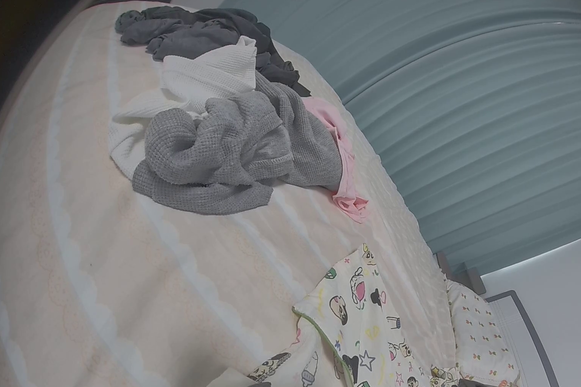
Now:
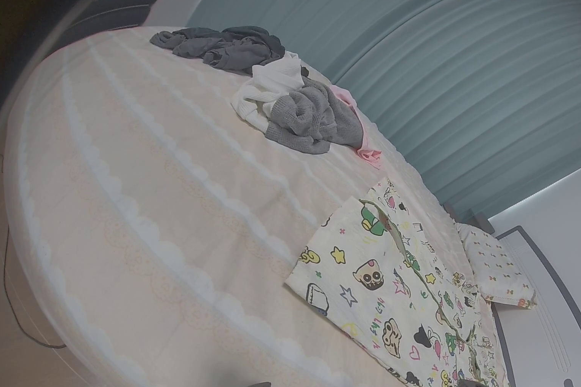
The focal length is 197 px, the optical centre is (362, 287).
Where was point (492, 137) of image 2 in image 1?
[501, 192]
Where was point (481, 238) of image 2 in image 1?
[470, 302]
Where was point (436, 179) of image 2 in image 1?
[434, 226]
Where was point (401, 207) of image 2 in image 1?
[374, 297]
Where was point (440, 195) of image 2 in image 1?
[435, 244]
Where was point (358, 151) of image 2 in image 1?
[333, 197]
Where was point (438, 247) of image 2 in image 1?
[419, 334]
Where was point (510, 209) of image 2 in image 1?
[506, 269]
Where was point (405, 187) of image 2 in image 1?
[393, 247]
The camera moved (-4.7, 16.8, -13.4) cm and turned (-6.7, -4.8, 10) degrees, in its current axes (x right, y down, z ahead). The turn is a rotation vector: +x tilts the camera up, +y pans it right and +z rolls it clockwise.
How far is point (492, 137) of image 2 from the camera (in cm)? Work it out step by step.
In image 1: (501, 192)
Lens distortion: too large to triangulate
Depth ~ 109.6 cm
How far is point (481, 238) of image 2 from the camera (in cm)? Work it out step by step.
In image 1: (470, 302)
Lens distortion: too large to triangulate
Depth ~ 116.4 cm
